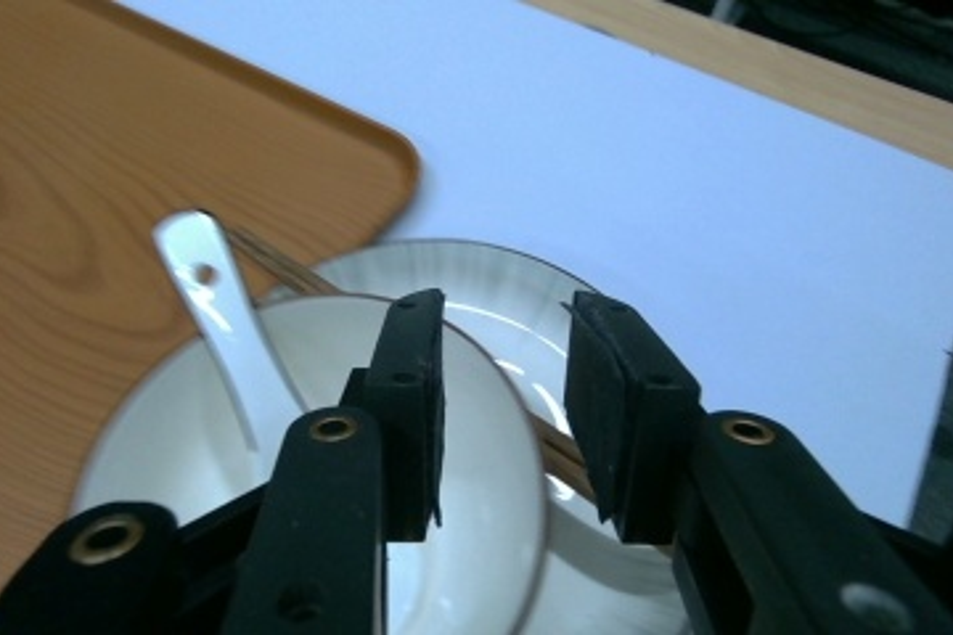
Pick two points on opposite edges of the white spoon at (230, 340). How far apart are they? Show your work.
Actual span ≈ 1.3 cm
Edge pixels: (214, 348), (260, 328)
Span in pixels = √((260 − 214)² + (348 − 328)²) = 50 px
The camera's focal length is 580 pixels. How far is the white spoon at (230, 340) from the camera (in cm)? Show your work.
Distance from the camera = focal length × actual span ÷ span in pixels = 580 × 1.3 ÷ 50 = 15.1 cm
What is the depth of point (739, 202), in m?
0.289
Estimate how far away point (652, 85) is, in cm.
33.6
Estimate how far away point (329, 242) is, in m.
0.270
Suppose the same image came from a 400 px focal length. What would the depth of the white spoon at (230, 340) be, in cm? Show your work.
Distance from the camera = focal length × actual span ÷ span in pixels = 400 × 1.3 ÷ 50 = 10.4 cm
